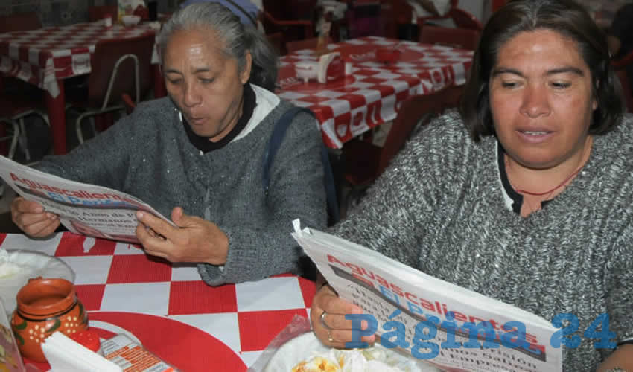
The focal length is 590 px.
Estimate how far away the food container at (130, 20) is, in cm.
519.9
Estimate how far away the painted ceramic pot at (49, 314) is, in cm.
105.9
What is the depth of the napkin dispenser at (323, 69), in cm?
352.2
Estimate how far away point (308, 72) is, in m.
3.52
